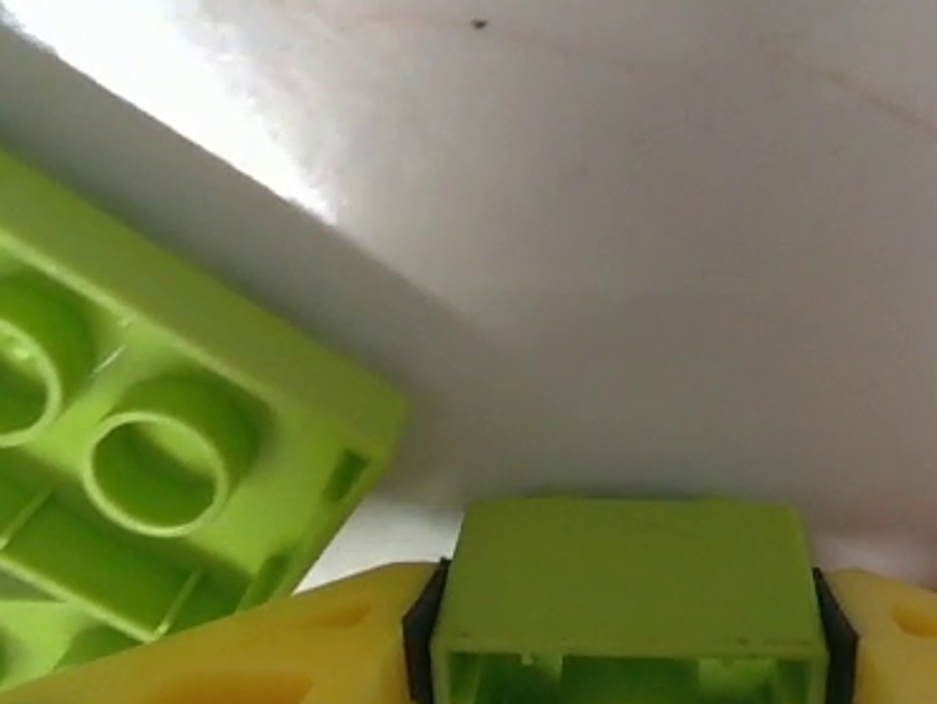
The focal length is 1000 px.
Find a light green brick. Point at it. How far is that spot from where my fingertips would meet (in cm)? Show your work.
Where the fingertips would meet: at (632, 611), depth ≈ 9.4 cm
Light green brick: at (629, 624), depth ≈ 8.3 cm
Ahead = object depth − fingertip depth = 8.3 − 9.4 = -1.1 cm
Right of the fingertips ≈ 0.0 cm
Down from the fingertips ≈ -0.3 cm
Distance = √(ahead² + right² + down²) = √((-1.1)² + 0.0² + (-0.3)²) = 1.1 cm
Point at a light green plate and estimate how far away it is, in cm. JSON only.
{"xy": [67, 381], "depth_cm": 8.5}
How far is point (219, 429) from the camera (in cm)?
8.7
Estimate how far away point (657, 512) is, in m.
0.097
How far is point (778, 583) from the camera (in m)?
0.087
